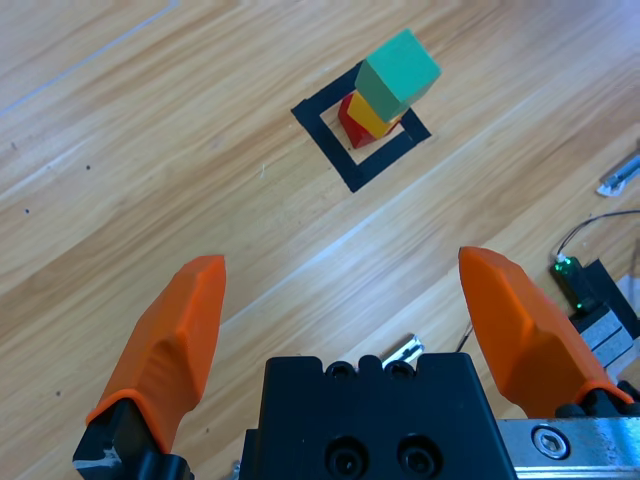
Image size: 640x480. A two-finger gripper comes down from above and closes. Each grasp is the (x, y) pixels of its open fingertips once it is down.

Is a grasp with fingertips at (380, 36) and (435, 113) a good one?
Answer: Yes

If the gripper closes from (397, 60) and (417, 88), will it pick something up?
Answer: No

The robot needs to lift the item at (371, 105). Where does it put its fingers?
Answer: [[349, 63], [433, 108]]

